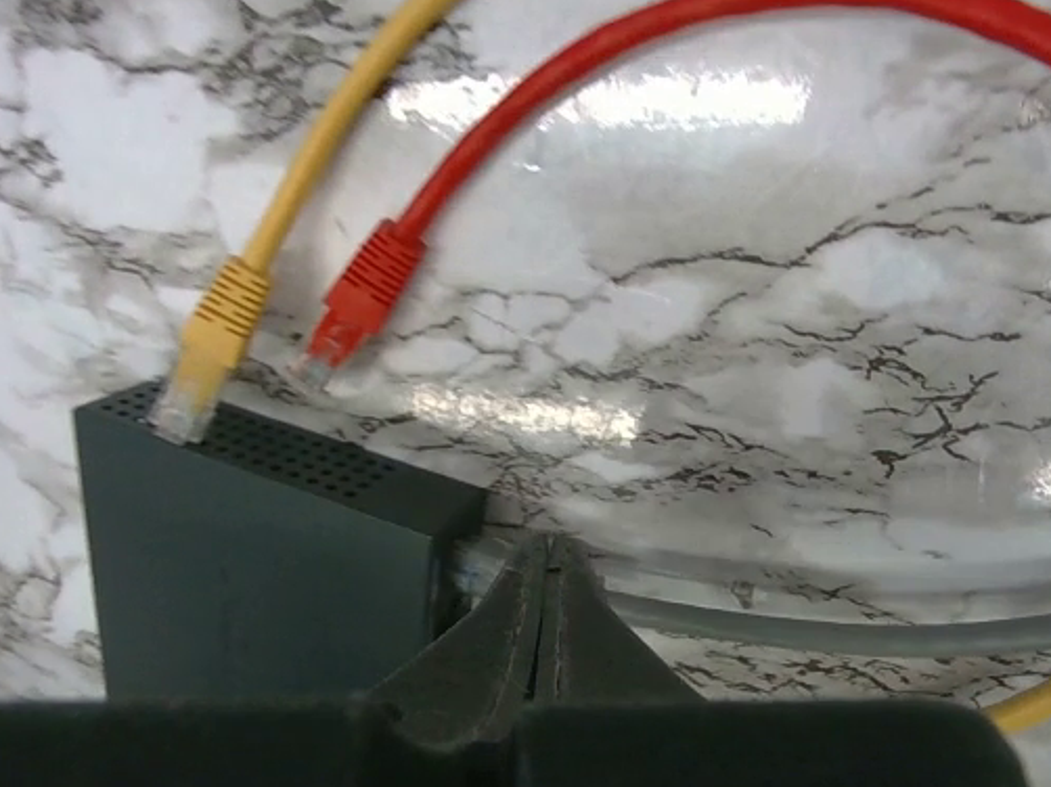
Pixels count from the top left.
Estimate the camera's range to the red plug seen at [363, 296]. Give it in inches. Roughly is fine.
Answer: 7 inches
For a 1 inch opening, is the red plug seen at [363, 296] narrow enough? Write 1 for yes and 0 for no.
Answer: 1
